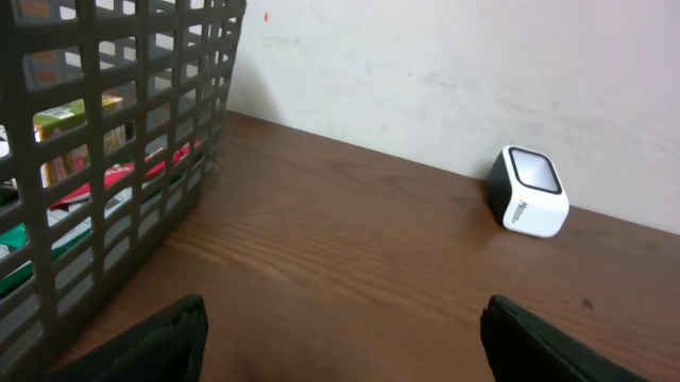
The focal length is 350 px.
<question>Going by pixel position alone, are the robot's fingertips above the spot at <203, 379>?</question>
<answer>Yes.</answer>
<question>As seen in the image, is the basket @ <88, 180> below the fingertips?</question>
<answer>No.</answer>
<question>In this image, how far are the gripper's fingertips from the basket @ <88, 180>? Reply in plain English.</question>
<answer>Looks like 158 mm.</answer>
